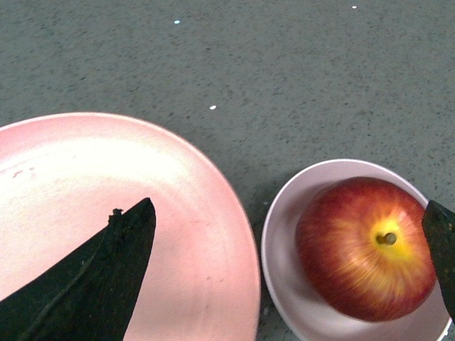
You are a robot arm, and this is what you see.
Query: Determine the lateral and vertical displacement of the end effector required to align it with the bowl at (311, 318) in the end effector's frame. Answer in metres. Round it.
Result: Go 0.02m right and 0.11m down.
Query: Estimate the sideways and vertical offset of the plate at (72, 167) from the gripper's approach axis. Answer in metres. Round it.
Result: It's 0.14m left and 0.05m down.
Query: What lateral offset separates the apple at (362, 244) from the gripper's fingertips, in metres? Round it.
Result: About 0.04m right, I think.
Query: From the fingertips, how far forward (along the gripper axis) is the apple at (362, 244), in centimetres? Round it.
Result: The apple at (362, 244) is 4cm ahead.
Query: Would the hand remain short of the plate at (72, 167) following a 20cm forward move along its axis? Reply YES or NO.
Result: NO
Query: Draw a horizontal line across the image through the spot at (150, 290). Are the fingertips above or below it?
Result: In the image, the fingertips are above the spot at (150, 290).
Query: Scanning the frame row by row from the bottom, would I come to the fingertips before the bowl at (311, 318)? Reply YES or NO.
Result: NO.
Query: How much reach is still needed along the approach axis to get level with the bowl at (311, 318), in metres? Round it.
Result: About 0.03m.
